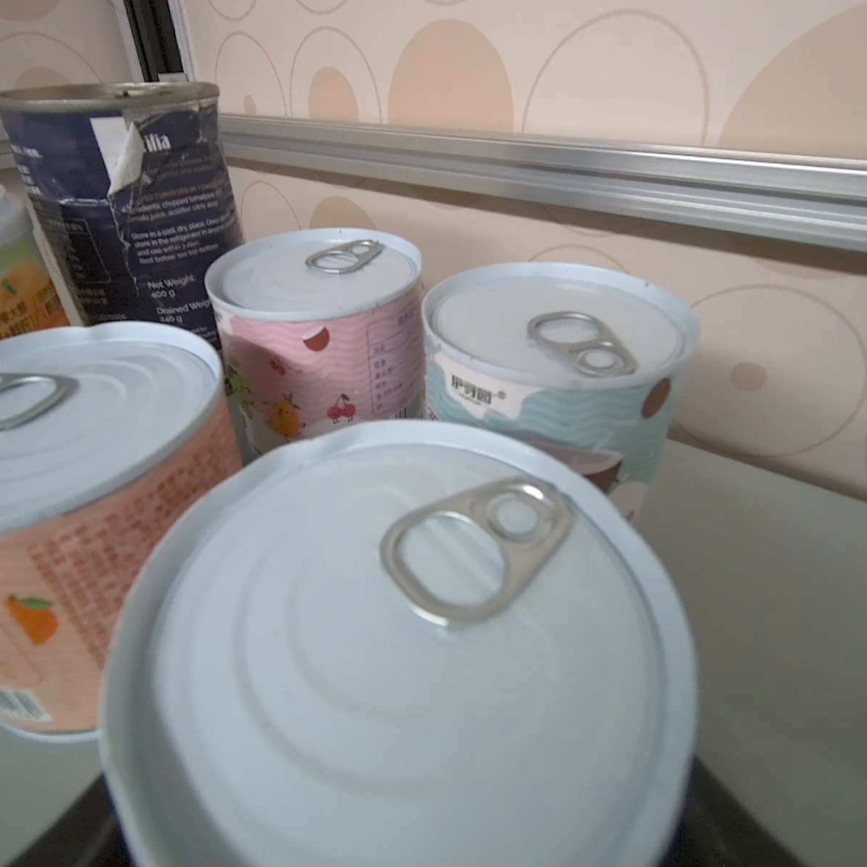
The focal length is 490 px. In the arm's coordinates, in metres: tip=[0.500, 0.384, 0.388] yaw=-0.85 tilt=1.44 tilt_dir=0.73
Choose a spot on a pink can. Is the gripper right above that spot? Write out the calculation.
Pink can: at (316, 296)
Spot straight below the gripper: (400, 704)
Gap right in the picture ~ -0.026 m
Gap up in the picture ~ 0.101 m
Picture right, in the arm's axes = (cos(yaw), sin(yaw)) = (cos(-0.85), sin(-0.85)) = (0.660, -0.751)
Picture up, in the arm's axes = (-sin(yaw), cos(yaw)) = (0.751, 0.660)
Move = gap right * picture right + gap up * picture up = -0.026 * (0.660, -0.751) + 0.101 * (0.751, 0.660) = (0.059, 0.086) m
New position = tip + move = (0.500, 0.384) + (0.059, 0.086) = (0.559, 0.470) m
Length of the move = sqrt(0.059**2 + 0.086**2) = 0.104 m
Lined up (within 0.02 m)? 0.104 >= 0.02, so no
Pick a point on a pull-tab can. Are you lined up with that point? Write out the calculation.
Pull-tab can: at (3, 482)
Spot straight below the gripper: (400, 704)
Gap right in the picture ~ -0.068 m
Gap up in the picture ~ 0.015 m
Picture right, in the arm's axes = (cos(yaw), sin(yaw)) = (cos(-0.85), sin(-0.85)) = (0.660, -0.751)
Picture up, in the arm's axes = (-sin(yaw), cos(yaw)) = (0.751, 0.660)
Move = gap right * picture right + gap up * picture up = -0.068 * (0.660, -0.751) + 0.015 * (0.751, 0.660) = (-0.034, 0.061) m
New position = tip + move = (0.500, 0.384) + (-0.034, 0.061) = (0.466, 0.445) m
Length of the move = sqrt((-0.034)**2 + 0.061**2) = 0.070 m
Lined up (within 0.02 m)? 0.070 >= 0.02, so no
